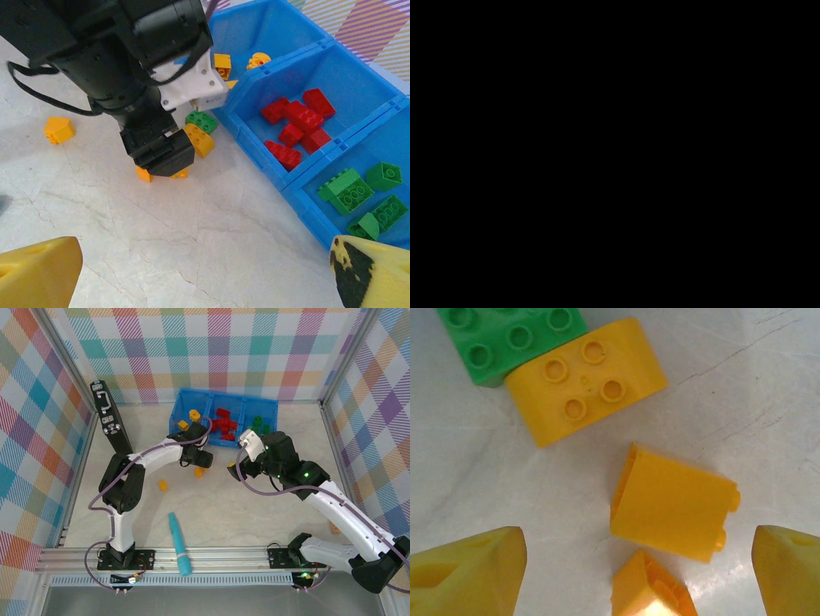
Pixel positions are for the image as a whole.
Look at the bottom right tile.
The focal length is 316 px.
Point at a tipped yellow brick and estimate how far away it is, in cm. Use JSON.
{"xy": [673, 508], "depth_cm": 11.1}
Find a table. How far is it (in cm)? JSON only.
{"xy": [801, 351], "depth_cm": 14.5}
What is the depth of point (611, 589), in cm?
14.4
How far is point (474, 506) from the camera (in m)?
0.138
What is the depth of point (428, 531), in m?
0.137
